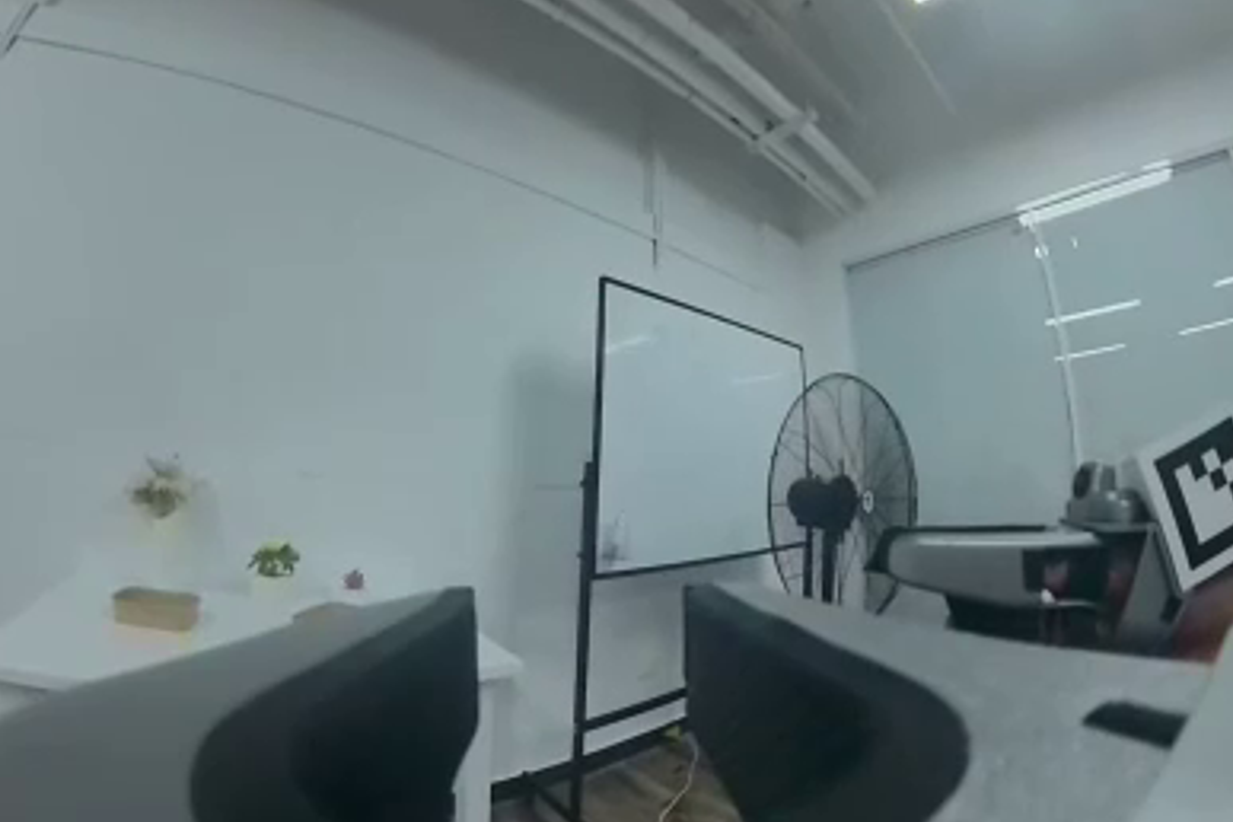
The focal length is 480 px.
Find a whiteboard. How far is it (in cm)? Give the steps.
Position in the image: (696, 390)
Edges: (692, 562), (702, 314)
Apparent span = sqrt((702 - 692)^2 + (562 - 314)^2) = 248 px
Real span: about 89.7 cm
Depth = focal length * real span / apparent span = 480 * 89.7 / 248 = 173.6 cm
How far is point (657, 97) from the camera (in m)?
2.492
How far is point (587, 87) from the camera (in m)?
2.143
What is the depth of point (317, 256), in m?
1.274
